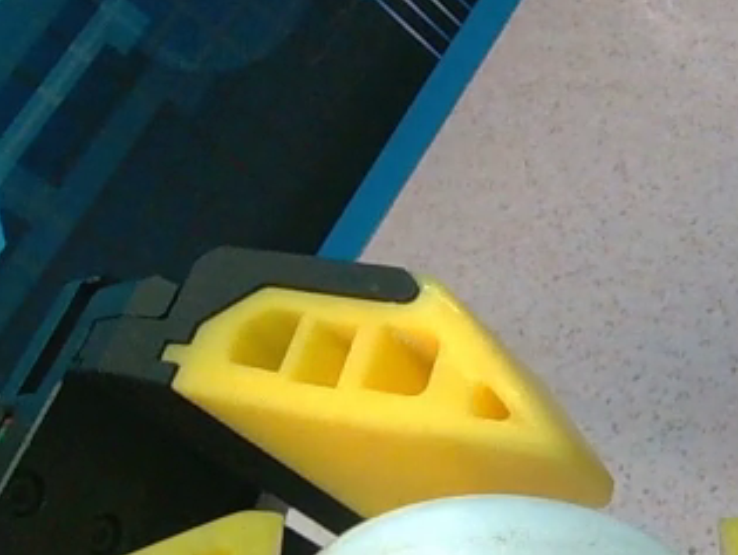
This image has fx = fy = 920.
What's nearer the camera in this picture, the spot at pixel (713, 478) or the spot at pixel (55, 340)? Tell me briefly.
The spot at pixel (55, 340), I think.
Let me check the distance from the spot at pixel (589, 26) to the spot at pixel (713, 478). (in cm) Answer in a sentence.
My estimate is 38 cm.
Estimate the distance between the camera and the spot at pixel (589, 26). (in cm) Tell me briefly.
Close to 65 cm.
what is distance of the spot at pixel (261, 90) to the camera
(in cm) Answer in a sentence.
I'd estimate 75 cm.
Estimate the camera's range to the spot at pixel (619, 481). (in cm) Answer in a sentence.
It's about 43 cm away.
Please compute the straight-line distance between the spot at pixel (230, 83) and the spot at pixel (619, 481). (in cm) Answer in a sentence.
My estimate is 46 cm.
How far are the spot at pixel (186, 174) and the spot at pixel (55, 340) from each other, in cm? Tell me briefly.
Roughly 58 cm in a straight line.
